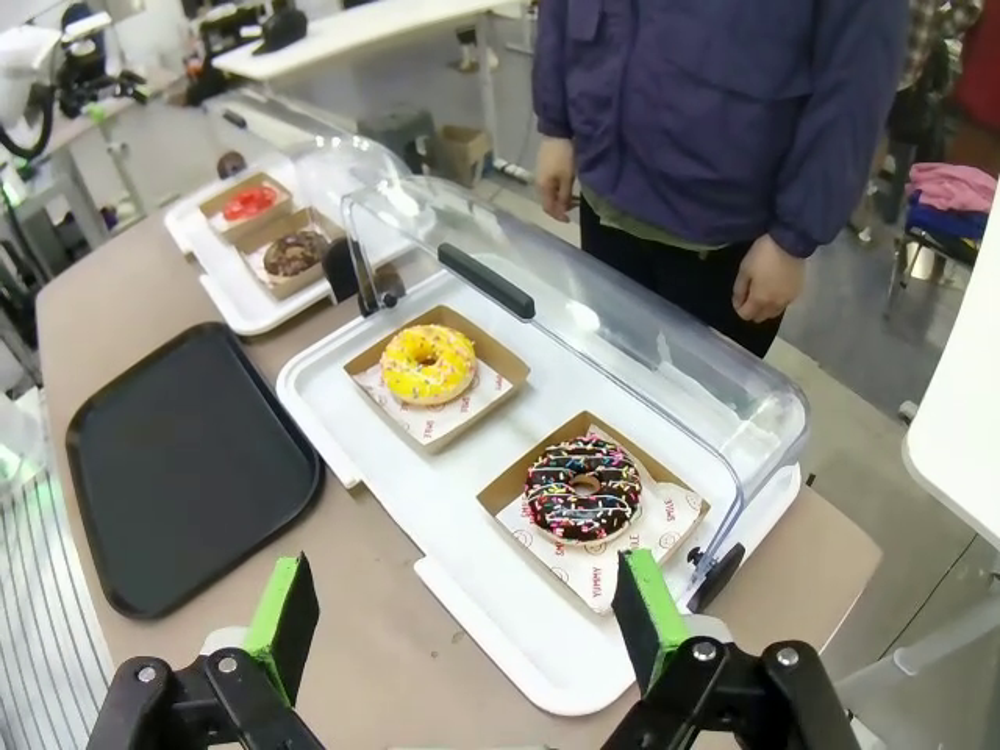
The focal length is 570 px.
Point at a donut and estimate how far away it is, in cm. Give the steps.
Position in the image: (588, 461)
Opposite edges: (527, 505), (638, 477)
Size in pixels = √((638 − 527)² + (505 − 477)²) = 114 px
True size ≈ 9.1 cm
Distance = focal length × true size ÷ size in pixels = 570 × 9.1 ÷ 114 = 45.5 cm
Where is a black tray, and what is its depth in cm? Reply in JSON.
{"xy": [192, 467], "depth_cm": 52.7}
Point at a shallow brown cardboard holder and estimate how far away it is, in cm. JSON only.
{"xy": [491, 352], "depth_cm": 56.0}
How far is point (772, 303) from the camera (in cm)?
58.2
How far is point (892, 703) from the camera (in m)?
0.894
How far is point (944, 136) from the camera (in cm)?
172.0
